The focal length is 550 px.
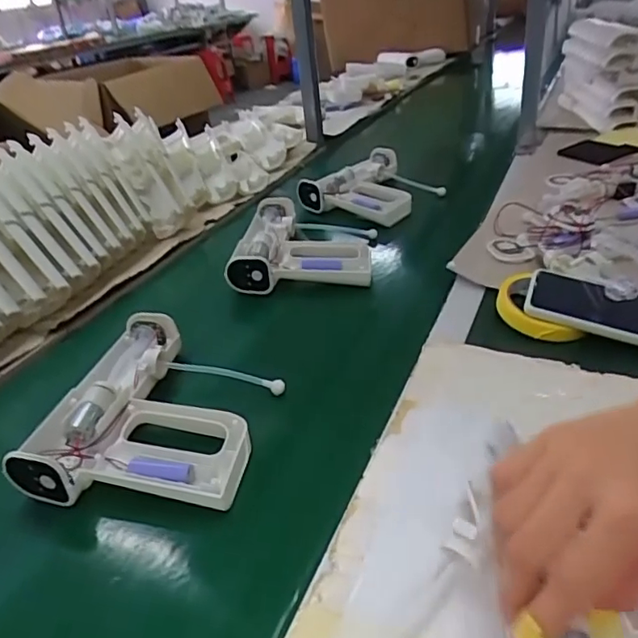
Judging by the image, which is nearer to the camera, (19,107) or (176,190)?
(176,190)

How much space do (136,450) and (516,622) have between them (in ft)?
1.016

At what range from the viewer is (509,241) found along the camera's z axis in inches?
27.12

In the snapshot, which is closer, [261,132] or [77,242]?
[77,242]

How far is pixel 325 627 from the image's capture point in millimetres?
315

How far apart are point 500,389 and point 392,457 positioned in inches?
4.87

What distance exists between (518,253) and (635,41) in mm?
512

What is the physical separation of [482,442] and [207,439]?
232 mm

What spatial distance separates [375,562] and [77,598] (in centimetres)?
22.6

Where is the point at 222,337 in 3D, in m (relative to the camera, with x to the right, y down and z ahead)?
(-0.128, 0.025, 0.731)

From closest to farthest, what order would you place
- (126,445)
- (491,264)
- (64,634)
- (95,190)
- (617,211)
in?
(64,634) → (126,445) → (491,264) → (617,211) → (95,190)

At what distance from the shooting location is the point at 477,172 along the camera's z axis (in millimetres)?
1011

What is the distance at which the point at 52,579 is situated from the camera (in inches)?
16.01

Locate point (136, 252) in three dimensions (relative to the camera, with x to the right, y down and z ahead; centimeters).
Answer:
(-29.5, -10.8, 89.1)

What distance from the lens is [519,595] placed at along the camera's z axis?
24.7cm

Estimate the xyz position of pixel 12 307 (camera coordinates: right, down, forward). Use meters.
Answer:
(-0.357, -0.014, 0.641)

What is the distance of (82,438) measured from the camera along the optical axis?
46.7 cm

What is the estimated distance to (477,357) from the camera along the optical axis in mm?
517

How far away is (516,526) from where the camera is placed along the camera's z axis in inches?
9.93

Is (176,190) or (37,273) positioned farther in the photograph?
(176,190)

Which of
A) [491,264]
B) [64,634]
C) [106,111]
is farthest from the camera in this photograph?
[106,111]

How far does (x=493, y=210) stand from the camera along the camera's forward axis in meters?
0.725

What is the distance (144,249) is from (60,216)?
160mm
